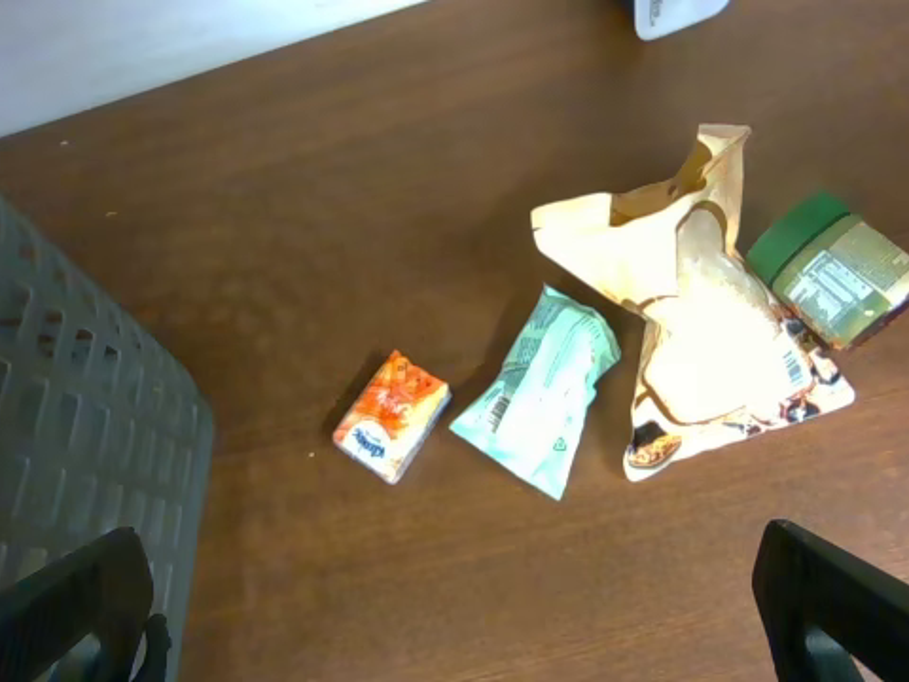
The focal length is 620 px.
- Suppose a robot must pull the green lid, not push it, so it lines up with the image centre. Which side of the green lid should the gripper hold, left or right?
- left
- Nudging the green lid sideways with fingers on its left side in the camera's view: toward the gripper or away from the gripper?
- away from the gripper
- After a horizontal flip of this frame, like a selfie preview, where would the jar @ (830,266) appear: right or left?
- left
